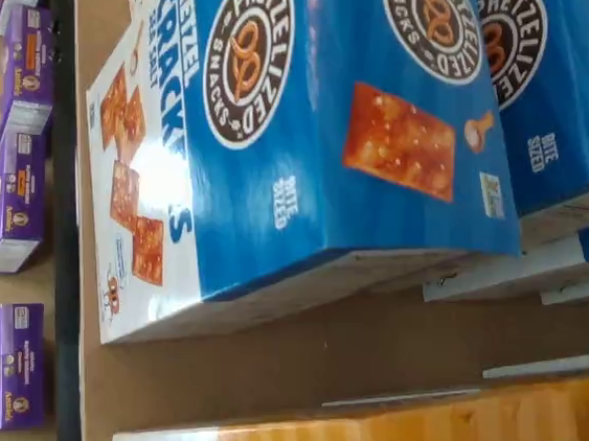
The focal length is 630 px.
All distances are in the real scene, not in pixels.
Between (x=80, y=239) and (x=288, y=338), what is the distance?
132mm

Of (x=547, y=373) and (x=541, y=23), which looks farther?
(x=547, y=373)

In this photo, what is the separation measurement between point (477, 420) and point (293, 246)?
0.205 feet

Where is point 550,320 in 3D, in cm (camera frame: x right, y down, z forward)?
(20.3, 7.9, 49.7)

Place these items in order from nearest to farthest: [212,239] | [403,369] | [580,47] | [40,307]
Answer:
1. [212,239]
2. [580,47]
3. [403,369]
4. [40,307]

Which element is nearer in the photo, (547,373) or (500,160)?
(500,160)

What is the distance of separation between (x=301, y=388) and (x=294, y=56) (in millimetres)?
246

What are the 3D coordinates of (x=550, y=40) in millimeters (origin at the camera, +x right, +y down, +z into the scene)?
(98, -69, 244)

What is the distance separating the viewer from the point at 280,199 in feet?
0.57

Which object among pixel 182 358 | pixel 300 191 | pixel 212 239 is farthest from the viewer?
pixel 182 358

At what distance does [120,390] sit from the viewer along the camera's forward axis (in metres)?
0.32

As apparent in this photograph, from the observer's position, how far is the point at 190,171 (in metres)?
0.23

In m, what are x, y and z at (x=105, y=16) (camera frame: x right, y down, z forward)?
(-0.113, -0.121, 0.385)

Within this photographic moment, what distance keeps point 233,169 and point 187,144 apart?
38 mm

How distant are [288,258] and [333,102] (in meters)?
0.04

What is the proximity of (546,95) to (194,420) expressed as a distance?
0.773 ft

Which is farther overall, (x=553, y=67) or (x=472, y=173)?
(x=553, y=67)

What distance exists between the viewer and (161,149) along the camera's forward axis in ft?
0.83

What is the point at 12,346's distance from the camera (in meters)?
0.72

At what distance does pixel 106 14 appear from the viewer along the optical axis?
0.39m

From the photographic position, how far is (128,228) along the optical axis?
0.938 ft

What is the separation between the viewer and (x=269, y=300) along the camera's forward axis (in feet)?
0.77

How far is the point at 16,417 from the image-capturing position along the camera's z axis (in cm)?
69.7
